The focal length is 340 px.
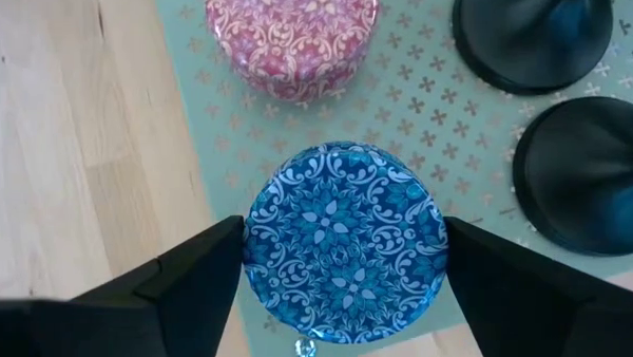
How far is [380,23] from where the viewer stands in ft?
0.509

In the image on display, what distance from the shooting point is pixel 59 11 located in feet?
0.963

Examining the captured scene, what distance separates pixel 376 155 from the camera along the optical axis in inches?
3.69

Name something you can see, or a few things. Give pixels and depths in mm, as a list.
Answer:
- blue patterned round tin (345, 239): 98 mm
- pink tin (292, 33): 114 mm

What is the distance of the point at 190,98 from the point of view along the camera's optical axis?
0.496ft

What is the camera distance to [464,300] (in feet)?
0.304

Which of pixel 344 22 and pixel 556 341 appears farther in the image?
pixel 344 22

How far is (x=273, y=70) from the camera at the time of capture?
0.375ft

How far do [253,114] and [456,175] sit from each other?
0.093m

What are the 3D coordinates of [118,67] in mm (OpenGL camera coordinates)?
(-170, 96, -290)

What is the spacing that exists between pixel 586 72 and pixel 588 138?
31 millimetres

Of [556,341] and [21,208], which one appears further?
[21,208]

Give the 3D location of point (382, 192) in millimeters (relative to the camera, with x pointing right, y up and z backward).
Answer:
(18, -4, -95)

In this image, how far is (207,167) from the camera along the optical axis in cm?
14.9

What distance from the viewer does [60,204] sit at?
27.8 cm

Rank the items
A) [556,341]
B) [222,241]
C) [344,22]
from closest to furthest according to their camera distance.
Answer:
[556,341] → [222,241] → [344,22]

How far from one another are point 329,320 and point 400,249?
0.098 feet

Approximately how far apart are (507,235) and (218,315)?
0.124m
